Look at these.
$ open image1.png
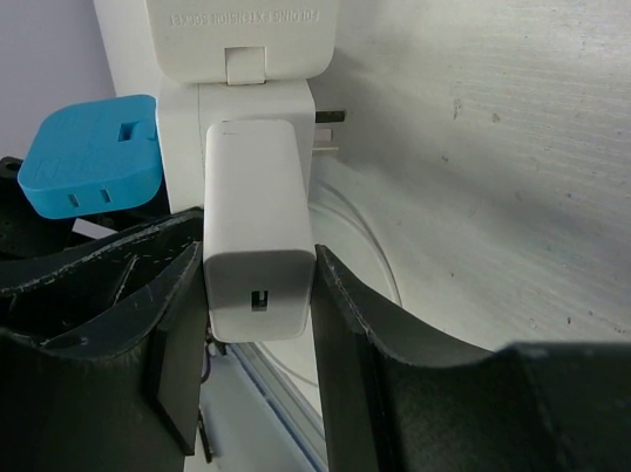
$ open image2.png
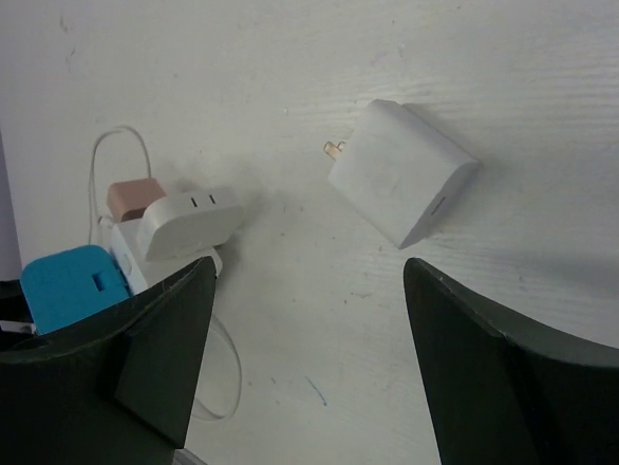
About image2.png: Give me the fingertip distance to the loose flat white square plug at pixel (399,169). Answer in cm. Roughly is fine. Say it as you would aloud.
eight centimetres
